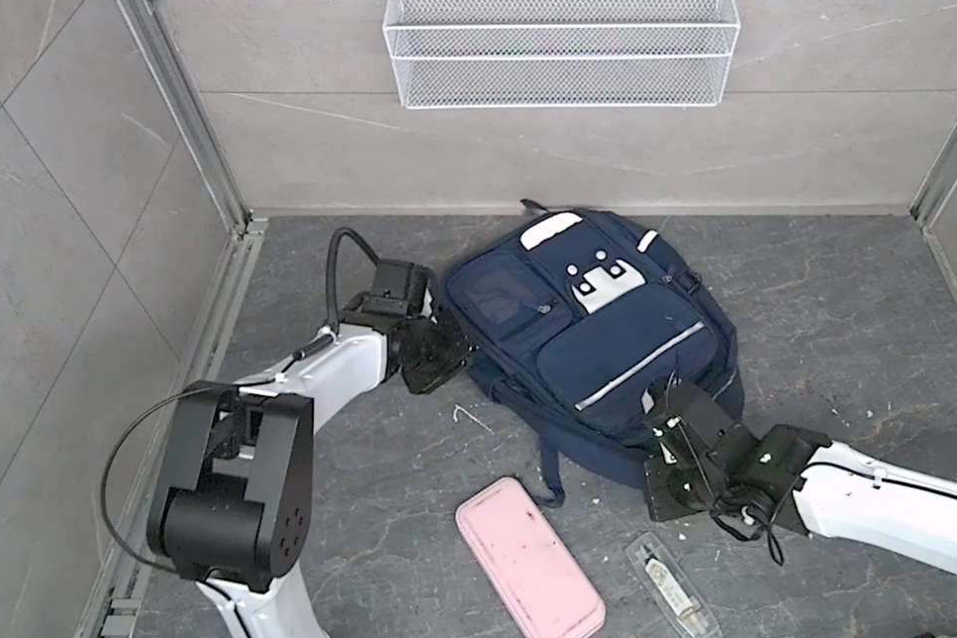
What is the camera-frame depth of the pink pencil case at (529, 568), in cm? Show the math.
Physical size ≈ 8.8 cm
Opposite edges: (496, 589), (562, 547)
Apparent size = √((562 − 496)² + (589 − 547)²) = 78 px
Focal length ≈ 720 px
Depth = focal length × physical size ÷ apparent size = 720 × 8.8 ÷ 78 = 81.2 cm
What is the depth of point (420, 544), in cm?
87.8
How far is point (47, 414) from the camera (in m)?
0.805
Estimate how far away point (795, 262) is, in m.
1.173
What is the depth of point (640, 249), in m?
1.129
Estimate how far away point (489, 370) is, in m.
0.964
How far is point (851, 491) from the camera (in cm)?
55.0
